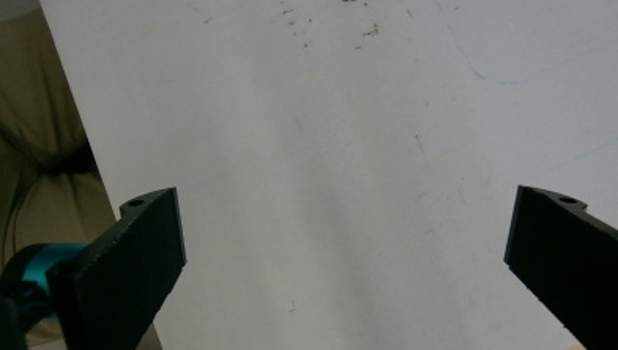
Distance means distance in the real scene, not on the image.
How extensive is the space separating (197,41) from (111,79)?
0.076 metres

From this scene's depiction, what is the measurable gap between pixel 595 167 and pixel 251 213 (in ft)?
0.868

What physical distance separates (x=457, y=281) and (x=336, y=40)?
208 mm

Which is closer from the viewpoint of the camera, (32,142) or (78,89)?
(78,89)

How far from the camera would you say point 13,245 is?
0.362m

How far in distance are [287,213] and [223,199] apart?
0.051 meters

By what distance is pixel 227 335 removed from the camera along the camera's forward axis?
0.820 feet

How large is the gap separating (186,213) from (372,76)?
179mm

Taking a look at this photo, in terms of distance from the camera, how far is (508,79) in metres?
0.269

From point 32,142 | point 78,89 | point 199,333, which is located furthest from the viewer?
point 32,142

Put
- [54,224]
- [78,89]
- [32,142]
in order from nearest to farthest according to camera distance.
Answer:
[78,89] < [54,224] < [32,142]

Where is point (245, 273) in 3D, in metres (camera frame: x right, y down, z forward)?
(-0.048, 0.074, 0.255)

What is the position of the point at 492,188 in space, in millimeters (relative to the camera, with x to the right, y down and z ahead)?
(140, 10, 260)

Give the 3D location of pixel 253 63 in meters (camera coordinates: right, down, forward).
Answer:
(-0.045, -0.088, 0.273)

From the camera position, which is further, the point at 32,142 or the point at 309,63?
the point at 32,142

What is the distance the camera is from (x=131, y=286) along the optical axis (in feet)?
0.242

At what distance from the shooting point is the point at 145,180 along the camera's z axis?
263 millimetres

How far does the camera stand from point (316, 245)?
0.842 feet

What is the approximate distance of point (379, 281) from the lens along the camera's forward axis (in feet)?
0.832

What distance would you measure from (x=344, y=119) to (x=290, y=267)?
0.120 m

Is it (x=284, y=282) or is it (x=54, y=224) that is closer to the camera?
(x=284, y=282)

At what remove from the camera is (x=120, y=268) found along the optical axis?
70mm

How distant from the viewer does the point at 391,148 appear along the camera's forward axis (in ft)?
0.867
